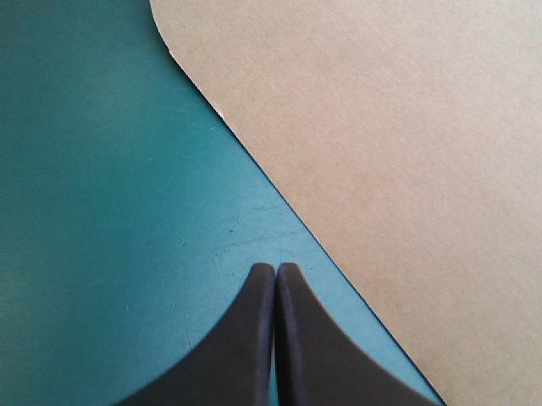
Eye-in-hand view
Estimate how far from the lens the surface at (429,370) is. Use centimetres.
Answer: 21.1 centimetres.
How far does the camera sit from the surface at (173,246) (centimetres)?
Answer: 23.7 centimetres.
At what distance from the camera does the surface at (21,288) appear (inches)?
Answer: 8.9 inches.
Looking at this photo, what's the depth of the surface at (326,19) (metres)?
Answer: 0.308 metres.
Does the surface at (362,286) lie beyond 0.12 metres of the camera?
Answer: Yep.
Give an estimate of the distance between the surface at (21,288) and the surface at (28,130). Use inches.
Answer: 4.0 inches.
